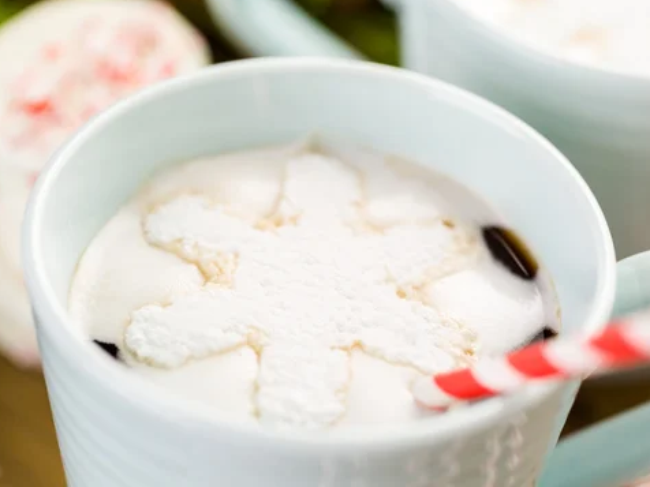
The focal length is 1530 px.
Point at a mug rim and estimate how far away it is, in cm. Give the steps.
Location: (243, 430)
Edges: (22, 262), (612, 278)
Apparent size = √((612 - 22)² + (278 - 262)²) = 590 px
Physical size ≈ 8.5 cm
Depth = focal length × physical size / apparent size = 1530 × 8.5 / 590 = 22.0 cm
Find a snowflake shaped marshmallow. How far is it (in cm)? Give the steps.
Location: (305, 289)
Edges: (133, 314), (474, 257)
Apparent size = √((474 - 133)² + (314 - 257)²) = 346 px
Physical size ≈ 5.8 cm
Depth = focal length × physical size / apparent size = 1530 × 5.8 / 346 = 25.6 cm
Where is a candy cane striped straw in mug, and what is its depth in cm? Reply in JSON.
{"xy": [572, 358], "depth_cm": 20.2}
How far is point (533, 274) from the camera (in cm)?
26.9
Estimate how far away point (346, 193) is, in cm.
28.1
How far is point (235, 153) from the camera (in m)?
0.289
